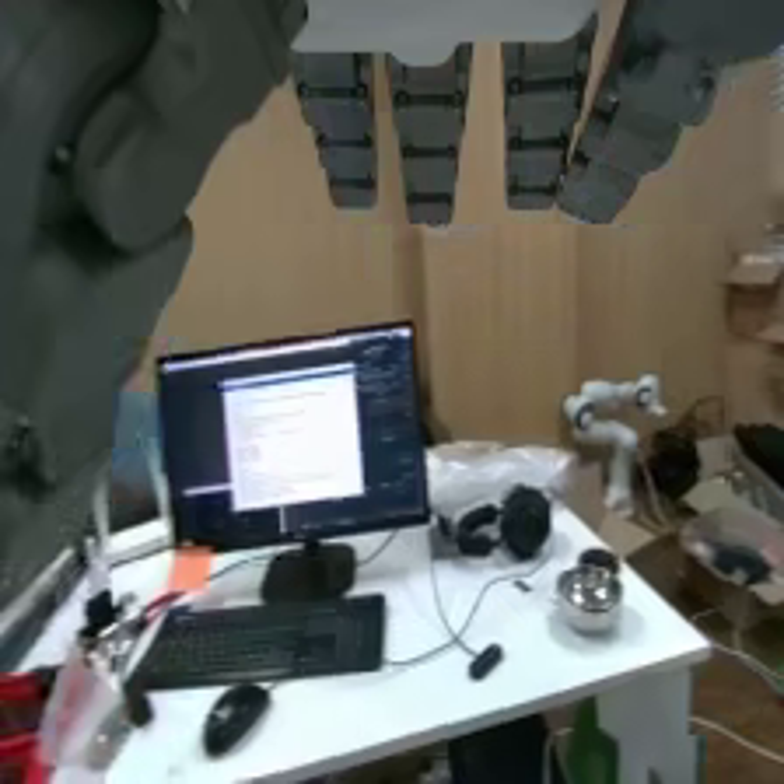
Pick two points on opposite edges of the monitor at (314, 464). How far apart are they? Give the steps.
Physical size ~ 53.6 cm
Edges: (171, 483), (421, 451)
Size in the image = sqrt((421 - 171)**2 + (483 - 451)**2) = 252 px
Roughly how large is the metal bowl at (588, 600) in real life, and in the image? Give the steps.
Physical size ~ 10.7 cm
Edges: (558, 600), (621, 600)
Size in the image = 621 - 558 = 63 px
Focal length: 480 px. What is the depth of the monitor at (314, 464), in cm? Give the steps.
Depth = focal length * physical size / size in the image = 480 * 53.6 / 252 = 102.1 cm
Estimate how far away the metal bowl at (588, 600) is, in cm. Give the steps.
Depth = focal length * physical size / size in the image = 480 * 10.7 / 63 = 81.5 cm
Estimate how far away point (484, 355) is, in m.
2.668
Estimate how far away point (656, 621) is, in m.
0.831
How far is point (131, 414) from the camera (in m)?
2.403
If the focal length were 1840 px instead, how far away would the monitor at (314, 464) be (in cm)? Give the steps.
Depth = focal length * physical size / size in the image = 1840 * 53.6 / 252 = 391.4 cm
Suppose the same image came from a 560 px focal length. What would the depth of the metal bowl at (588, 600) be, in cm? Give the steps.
Depth = focal length * physical size / size in the image = 560 * 10.7 / 63 = 95.1 cm
